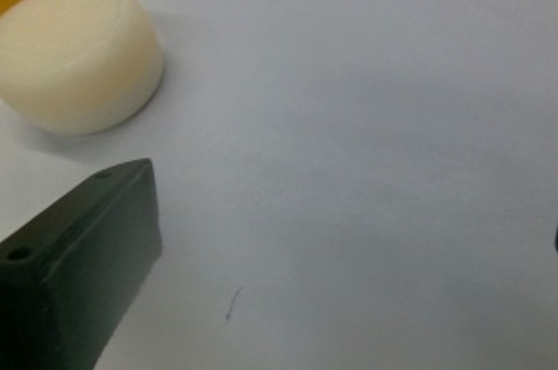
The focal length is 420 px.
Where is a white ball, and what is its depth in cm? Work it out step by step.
Pixel: (70, 49)
Edge pixels: (0, 97), (148, 23)
Size in the image = sqrt((148 - 0)^2 + (97 - 23)^2) = 165 px
Actual size: about 6.1 cm
Distance = focal length * actual size / size in the image = 420 * 6.1 / 165 = 15.5 cm
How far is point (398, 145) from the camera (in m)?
0.162
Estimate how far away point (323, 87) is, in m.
0.181
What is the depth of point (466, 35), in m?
0.188
